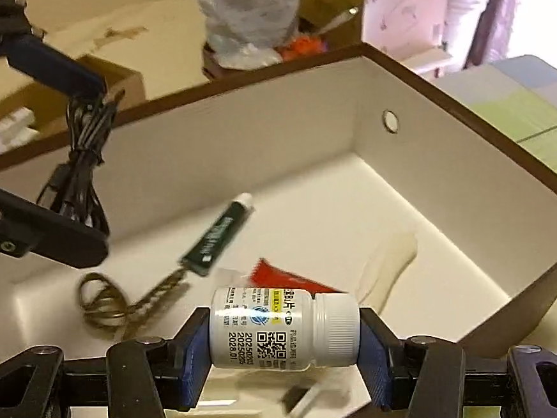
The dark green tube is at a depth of 35.1 centimetres.
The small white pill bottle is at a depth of 11.8 centimetres.
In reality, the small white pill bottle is 2.2 centimetres wide.
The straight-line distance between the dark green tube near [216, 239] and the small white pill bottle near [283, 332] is 23.8 centimetres.
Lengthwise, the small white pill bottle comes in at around 3.9 centimetres.
